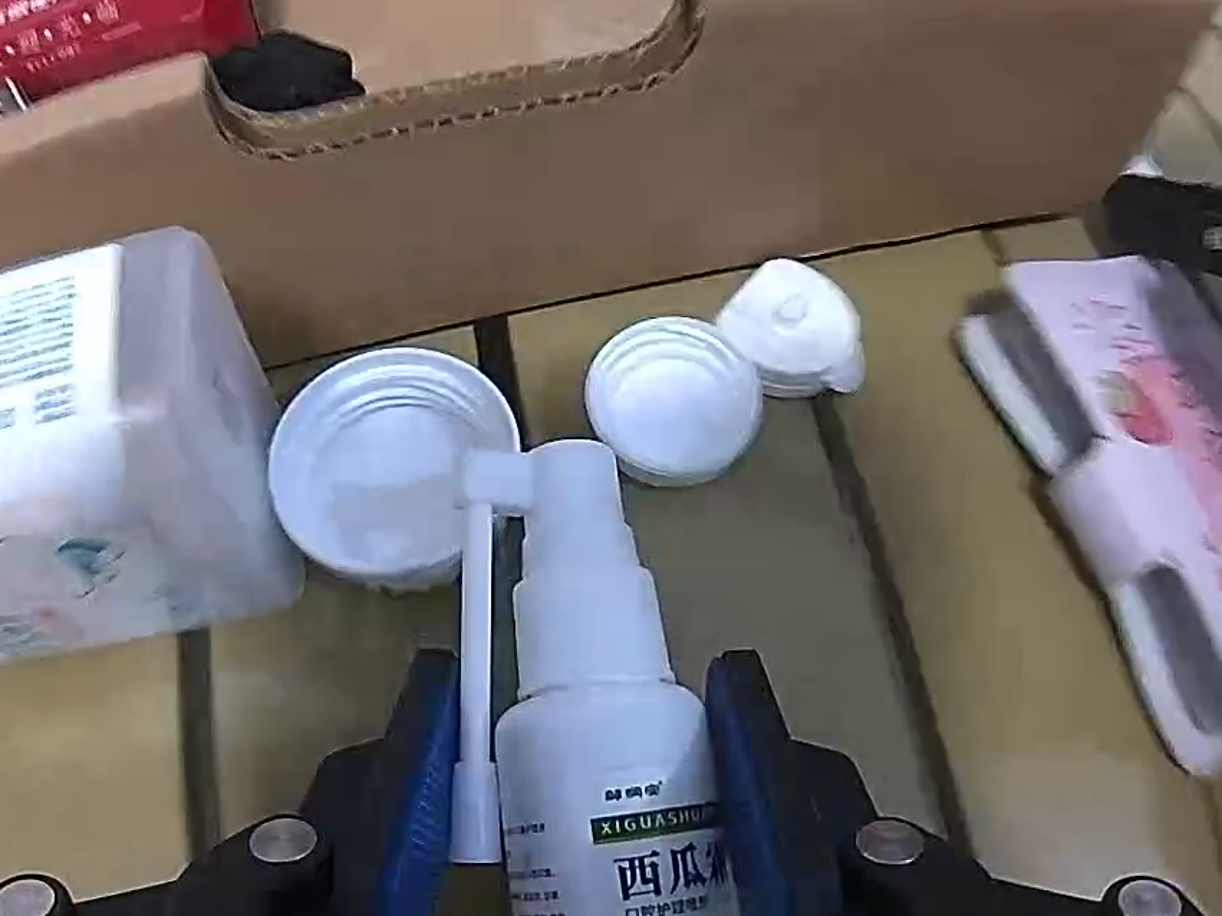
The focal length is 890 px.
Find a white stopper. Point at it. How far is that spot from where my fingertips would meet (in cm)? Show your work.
Where the fingertips would meet: pixel (579, 679), depth ≈ 13.1 cm
White stopper: pixel (790, 329), depth ≈ 15.8 cm
Ahead = object depth - fingertip depth = 15.8 - 13.1 = 2.7 cm
Right of the fingertips ≈ 3.8 cm
Down from the fingertips ≈ -5.7 cm
Distance = sqrt(ahead^2 + right^2 + down^2) = sqrt(2.7^2 + 3.8^2 + (-5.7)^2) = 7.4 cm
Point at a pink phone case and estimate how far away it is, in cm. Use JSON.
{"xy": [1179, 510], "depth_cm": 13.1}
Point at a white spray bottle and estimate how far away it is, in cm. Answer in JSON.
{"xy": [625, 870], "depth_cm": 9.3}
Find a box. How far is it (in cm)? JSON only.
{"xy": [447, 180], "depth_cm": 13.1}
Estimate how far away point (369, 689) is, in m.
0.14
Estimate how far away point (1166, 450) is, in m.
0.14
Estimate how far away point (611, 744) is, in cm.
9.9
